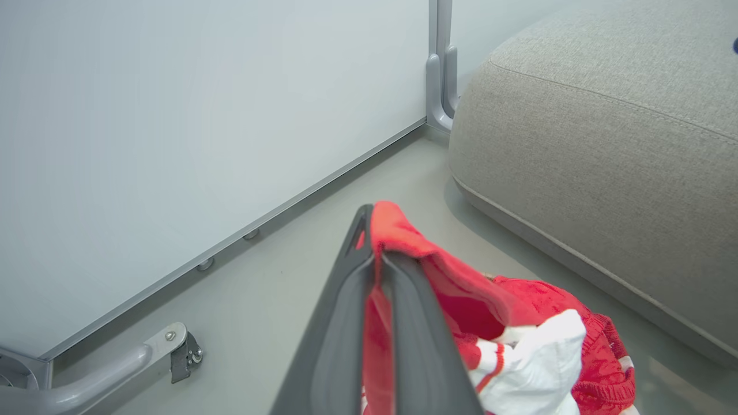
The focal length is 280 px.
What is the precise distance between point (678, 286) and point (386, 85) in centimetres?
58.7

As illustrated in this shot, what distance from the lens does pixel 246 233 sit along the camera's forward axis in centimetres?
59.4

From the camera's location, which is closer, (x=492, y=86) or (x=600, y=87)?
(x=600, y=87)

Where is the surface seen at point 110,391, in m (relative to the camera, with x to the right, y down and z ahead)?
(-0.387, 0.289, 0.388)

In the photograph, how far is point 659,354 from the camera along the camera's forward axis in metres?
0.393

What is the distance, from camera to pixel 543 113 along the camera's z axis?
1.164 ft

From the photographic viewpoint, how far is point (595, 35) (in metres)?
0.360

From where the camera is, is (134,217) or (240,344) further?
(240,344)

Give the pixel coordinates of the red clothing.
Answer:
[404, 239]

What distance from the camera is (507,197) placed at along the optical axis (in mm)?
455

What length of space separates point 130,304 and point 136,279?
6.0 cm

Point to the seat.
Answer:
(605, 144)

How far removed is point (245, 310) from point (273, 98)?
404mm

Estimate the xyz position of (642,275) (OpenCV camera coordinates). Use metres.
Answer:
(0.346, 0.098, 0.340)

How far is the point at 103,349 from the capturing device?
51.1 centimetres

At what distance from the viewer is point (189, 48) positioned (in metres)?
0.372

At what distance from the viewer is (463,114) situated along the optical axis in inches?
18.23

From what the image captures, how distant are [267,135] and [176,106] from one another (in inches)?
5.88
